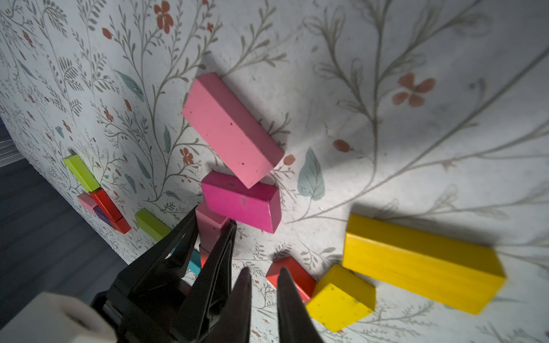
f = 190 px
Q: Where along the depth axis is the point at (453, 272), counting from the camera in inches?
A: 3.3
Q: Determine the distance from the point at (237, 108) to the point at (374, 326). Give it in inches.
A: 7.4
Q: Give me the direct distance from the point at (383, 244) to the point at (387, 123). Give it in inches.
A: 2.2
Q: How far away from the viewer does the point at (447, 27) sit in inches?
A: 2.4
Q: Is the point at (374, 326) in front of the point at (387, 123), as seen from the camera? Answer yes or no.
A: No
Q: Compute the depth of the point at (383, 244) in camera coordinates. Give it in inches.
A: 3.7
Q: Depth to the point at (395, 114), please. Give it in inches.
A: 3.1
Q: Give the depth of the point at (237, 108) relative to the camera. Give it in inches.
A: 4.2
